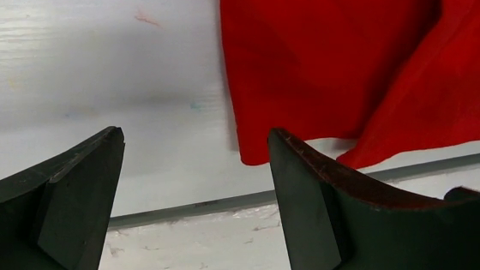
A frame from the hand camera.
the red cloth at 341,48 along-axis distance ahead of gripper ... 0.05 metres
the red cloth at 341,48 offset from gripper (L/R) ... Right by 0.08 metres
